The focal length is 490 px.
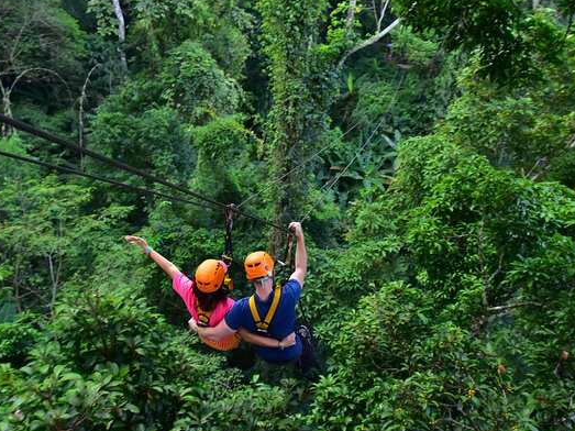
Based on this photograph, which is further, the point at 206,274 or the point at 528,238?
the point at 528,238

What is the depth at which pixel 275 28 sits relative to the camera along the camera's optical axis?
653 cm

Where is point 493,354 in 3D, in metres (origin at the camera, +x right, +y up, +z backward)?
(1.14, -0.77, -2.66)

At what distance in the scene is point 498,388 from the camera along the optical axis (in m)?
2.44

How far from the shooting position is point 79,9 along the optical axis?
13.2 metres

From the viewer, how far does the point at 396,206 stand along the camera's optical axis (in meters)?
5.94

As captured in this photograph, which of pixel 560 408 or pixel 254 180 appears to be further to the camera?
pixel 254 180

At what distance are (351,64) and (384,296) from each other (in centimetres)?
1281

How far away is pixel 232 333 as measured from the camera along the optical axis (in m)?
2.83

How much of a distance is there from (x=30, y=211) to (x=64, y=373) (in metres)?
6.27

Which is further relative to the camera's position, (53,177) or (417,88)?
(417,88)

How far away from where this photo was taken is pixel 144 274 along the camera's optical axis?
23.5ft

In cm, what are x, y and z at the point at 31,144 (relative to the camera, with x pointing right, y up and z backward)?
(-532, 147, -1029)

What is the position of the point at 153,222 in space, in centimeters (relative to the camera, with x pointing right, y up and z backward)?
(-224, -12, -823)

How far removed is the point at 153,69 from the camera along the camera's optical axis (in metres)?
11.1

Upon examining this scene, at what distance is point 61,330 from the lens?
1986 mm

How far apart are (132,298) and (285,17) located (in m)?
5.22

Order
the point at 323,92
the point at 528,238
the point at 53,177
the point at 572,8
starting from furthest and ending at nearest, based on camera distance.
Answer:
the point at 53,177
the point at 323,92
the point at 528,238
the point at 572,8

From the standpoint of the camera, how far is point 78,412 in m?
1.60

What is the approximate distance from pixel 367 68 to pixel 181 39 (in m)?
6.14

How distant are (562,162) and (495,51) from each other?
327 centimetres

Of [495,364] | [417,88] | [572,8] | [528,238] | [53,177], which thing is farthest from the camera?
[417,88]

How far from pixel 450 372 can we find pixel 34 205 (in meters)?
6.75
